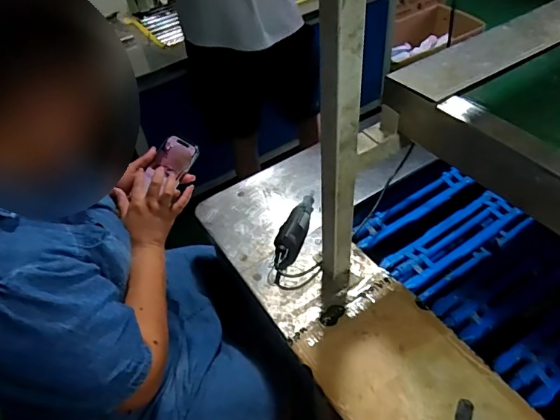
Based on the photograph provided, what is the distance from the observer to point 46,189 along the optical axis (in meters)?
0.591

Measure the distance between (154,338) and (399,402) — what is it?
393 millimetres

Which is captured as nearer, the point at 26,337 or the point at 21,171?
the point at 26,337

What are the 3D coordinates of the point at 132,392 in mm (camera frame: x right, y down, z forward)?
(-196, 244, 585)

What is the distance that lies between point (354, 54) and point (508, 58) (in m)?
0.285

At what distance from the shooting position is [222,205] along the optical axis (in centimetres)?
105.5

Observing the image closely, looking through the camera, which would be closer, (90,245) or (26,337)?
(26,337)

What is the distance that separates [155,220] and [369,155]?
375mm

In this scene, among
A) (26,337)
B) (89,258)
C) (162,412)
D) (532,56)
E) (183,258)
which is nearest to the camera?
(26,337)

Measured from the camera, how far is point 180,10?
1303 millimetres

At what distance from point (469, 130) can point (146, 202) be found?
1.688ft

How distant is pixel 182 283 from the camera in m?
1.046

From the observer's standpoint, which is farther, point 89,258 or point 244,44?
point 244,44

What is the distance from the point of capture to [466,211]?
41.69 inches

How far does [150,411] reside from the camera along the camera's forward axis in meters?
0.789

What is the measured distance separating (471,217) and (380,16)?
4.632ft

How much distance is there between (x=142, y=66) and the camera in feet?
5.873

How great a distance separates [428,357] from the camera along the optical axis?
745 mm

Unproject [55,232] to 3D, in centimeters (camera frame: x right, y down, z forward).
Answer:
(-27.8, 2.8, 54.4)

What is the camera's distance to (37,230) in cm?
52.7

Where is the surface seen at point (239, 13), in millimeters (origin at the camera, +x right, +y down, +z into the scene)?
(-109, -527, 1180)

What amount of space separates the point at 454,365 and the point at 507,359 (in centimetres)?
12.1

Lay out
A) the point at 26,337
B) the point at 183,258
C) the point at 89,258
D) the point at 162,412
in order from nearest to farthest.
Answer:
the point at 26,337
the point at 89,258
the point at 162,412
the point at 183,258
